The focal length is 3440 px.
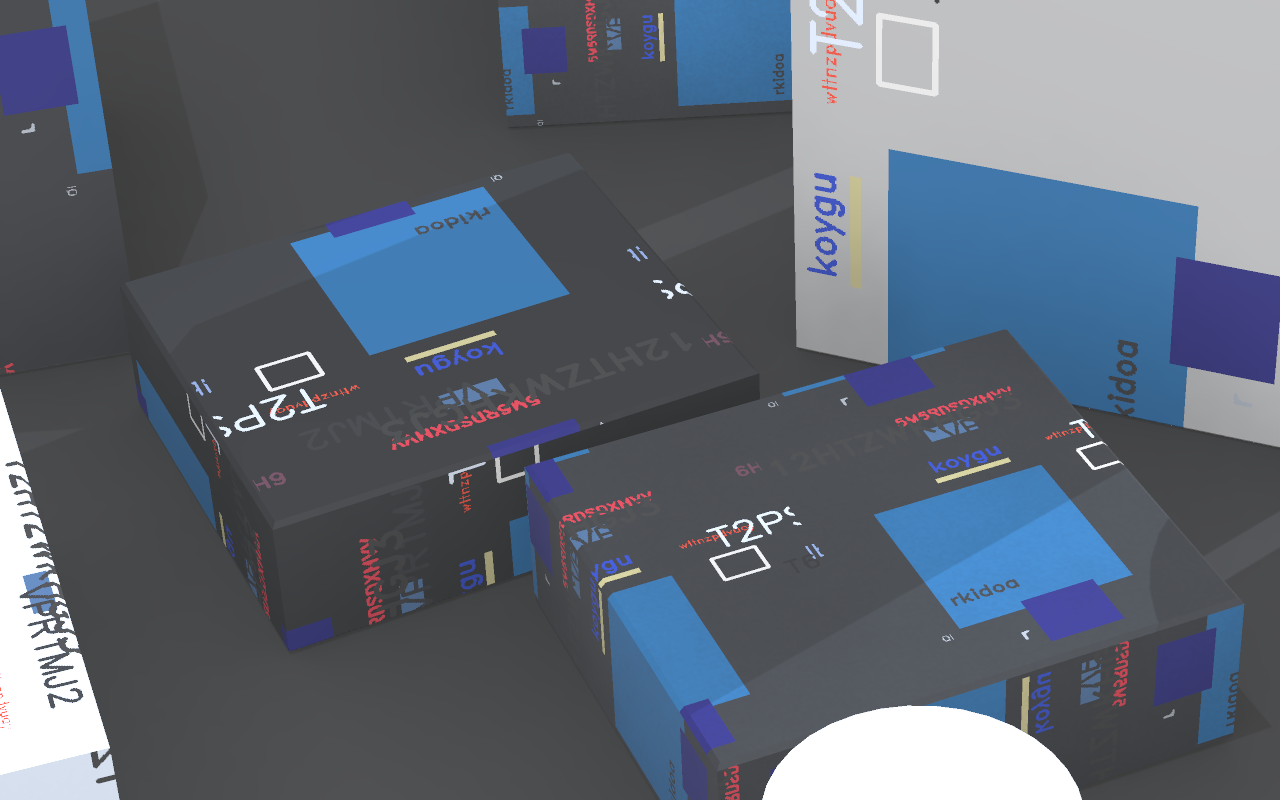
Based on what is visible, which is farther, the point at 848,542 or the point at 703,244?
the point at 703,244

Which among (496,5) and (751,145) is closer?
(751,145)

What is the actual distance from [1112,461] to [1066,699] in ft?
0.152

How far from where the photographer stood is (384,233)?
586mm

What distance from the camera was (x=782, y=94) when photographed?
65.6cm

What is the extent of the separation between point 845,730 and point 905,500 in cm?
19.4

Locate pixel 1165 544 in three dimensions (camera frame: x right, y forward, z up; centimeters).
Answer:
(7.8, 50.9, -2.1)

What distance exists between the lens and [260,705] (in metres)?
0.531

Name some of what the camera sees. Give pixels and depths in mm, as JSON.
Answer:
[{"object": "box", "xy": [414, 385], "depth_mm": 551}]

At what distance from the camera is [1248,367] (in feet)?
1.847

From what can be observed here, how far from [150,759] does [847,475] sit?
115 mm

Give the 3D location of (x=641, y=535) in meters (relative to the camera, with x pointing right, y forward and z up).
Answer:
(0.000, 0.516, -0.020)

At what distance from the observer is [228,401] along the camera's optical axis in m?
0.550

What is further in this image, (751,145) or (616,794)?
(751,145)

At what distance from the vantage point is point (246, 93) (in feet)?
2.208

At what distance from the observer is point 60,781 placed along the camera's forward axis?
414 mm

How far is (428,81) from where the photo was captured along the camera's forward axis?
67.4 cm

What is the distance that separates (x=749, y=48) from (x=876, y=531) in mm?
161
